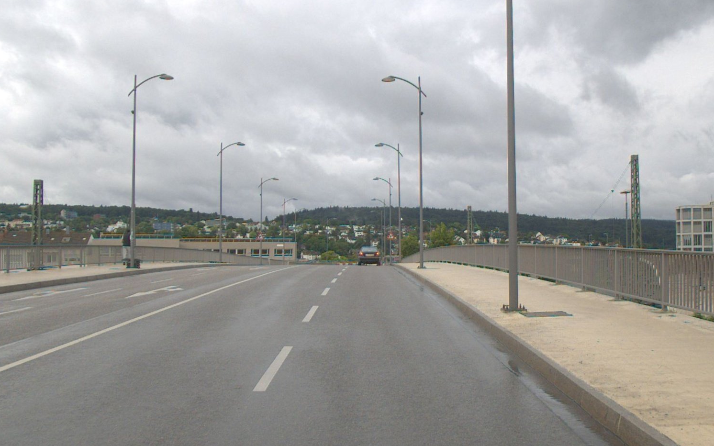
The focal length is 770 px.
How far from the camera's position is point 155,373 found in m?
6.90

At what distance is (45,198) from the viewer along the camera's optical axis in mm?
49443

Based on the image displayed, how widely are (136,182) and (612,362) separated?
3231 centimetres

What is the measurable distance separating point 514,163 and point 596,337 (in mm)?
5756

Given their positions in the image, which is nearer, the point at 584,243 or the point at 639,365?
the point at 639,365

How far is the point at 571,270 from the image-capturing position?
61.9 ft

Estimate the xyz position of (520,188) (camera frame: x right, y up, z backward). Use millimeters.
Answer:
(2922, 580, -13704)

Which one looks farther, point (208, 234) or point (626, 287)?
point (208, 234)

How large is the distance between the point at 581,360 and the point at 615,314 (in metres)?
4.29

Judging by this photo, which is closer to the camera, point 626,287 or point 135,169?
point 626,287

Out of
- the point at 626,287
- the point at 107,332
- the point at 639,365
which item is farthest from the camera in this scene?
the point at 626,287

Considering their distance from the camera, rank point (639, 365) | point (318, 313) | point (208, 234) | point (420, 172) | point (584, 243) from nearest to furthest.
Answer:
point (639, 365)
point (318, 313)
point (584, 243)
point (420, 172)
point (208, 234)

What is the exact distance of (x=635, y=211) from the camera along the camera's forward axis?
4877 centimetres

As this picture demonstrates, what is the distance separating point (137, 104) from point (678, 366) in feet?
110

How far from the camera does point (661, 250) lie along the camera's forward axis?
13088 mm

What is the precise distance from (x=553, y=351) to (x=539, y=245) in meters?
14.5

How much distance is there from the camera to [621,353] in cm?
724

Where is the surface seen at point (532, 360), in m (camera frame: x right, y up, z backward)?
(1.81, -1.35, -7.91)

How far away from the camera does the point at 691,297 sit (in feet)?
38.7

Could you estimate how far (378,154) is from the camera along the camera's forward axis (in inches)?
2298

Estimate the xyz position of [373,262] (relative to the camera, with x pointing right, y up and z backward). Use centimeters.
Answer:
(119, -281, -5726)

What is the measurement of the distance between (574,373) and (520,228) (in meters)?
6.89

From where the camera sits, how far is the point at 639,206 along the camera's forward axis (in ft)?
160
